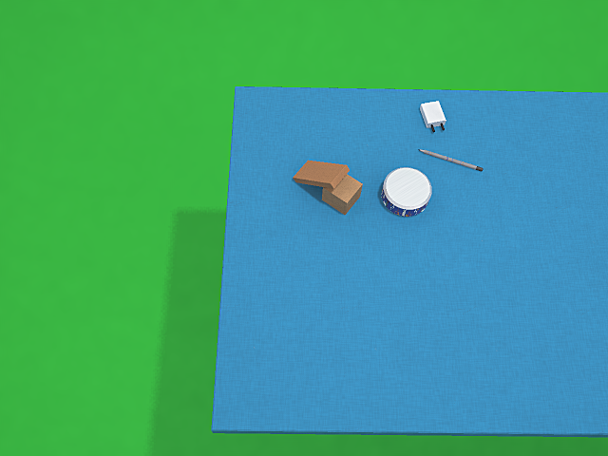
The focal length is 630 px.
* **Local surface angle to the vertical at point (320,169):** 52°
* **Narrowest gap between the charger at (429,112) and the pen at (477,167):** 41 millimeters
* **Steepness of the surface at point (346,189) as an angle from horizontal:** 0°
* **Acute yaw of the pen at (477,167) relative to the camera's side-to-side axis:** 20°
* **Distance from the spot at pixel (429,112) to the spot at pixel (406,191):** 192 millimeters
